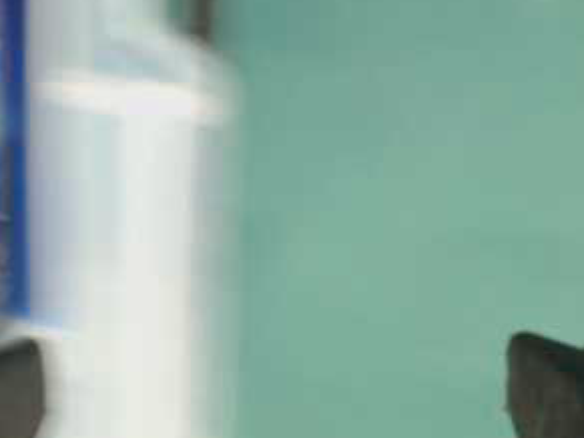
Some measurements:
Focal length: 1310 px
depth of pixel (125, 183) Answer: 222 millimeters
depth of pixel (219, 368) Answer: 412 millimeters
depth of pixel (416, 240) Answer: 396 millimeters
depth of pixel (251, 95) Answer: 384 millimeters
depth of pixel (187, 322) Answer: 244 millimeters
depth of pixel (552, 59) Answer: 377 millimeters
